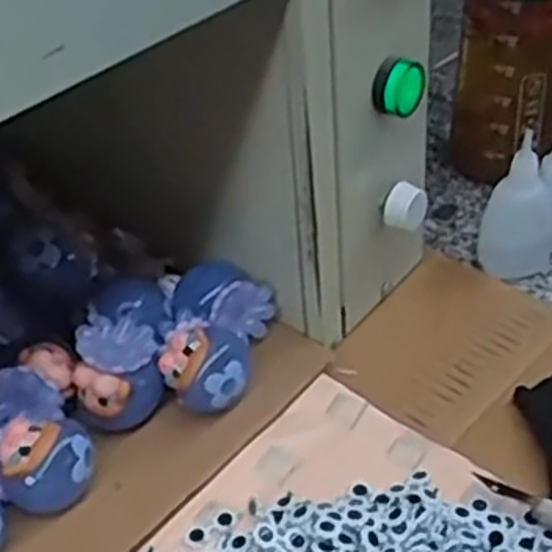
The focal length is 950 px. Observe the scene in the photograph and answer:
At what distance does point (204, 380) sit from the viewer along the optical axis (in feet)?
1.47

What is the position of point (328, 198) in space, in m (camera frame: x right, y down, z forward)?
(0.025, -0.037, 0.457)

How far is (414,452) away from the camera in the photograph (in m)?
0.46

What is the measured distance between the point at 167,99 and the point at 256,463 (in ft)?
0.62

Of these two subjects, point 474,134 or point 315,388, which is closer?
point 315,388

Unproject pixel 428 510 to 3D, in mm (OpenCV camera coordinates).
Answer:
(69, 106, 420)

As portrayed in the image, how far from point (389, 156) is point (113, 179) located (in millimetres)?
164

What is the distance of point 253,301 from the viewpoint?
49.7cm

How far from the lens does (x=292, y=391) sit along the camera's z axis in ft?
1.60

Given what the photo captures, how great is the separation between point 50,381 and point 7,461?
46mm

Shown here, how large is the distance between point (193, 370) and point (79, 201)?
0.18 meters

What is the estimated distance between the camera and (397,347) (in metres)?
0.52

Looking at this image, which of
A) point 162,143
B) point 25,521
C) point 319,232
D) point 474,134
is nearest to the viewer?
point 25,521

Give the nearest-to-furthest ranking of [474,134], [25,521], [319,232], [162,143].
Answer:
[25,521], [319,232], [162,143], [474,134]

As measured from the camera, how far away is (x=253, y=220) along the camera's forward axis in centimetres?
49.4

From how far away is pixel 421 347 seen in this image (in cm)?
52.0

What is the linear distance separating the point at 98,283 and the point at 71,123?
104mm

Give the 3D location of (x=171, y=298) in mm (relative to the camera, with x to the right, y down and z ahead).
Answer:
(-55, 12, 508)

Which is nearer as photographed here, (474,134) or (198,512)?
(198,512)

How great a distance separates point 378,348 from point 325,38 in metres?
0.18

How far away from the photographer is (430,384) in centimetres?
49.8

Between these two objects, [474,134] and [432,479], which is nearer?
[432,479]

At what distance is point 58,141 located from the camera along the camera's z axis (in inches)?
22.34
